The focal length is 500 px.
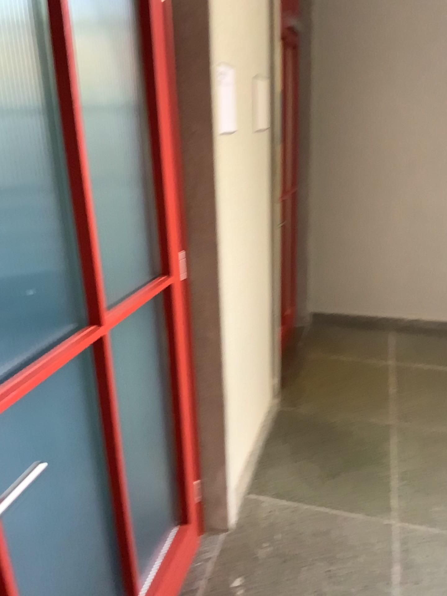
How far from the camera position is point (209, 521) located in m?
1.95

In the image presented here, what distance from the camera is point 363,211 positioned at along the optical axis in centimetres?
371

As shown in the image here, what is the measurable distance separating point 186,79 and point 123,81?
0.18 metres

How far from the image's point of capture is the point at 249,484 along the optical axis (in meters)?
2.23

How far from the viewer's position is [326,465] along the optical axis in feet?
7.64

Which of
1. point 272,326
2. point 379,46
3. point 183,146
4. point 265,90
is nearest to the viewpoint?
point 183,146

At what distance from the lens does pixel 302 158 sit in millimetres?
3670

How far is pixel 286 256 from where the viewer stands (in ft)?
11.3

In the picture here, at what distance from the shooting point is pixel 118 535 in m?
1.32

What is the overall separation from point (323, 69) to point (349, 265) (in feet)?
4.70

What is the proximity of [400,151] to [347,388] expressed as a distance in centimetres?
173

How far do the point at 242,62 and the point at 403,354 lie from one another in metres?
2.31

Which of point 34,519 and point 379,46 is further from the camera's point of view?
point 379,46

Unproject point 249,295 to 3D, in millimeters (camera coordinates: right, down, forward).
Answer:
(111, -3, 2229)

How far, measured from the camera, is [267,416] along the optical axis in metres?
2.72

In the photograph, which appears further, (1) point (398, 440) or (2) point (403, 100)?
(2) point (403, 100)

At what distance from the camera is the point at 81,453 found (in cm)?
114

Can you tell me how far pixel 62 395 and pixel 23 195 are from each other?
426 mm

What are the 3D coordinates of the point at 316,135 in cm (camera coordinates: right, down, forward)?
(67, -118, 362)

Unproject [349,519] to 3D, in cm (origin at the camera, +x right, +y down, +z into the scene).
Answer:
(51, 91, 201)

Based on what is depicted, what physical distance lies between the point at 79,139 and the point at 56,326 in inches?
14.8

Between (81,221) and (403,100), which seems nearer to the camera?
(81,221)

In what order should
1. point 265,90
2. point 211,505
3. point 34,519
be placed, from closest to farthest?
1. point 34,519
2. point 211,505
3. point 265,90
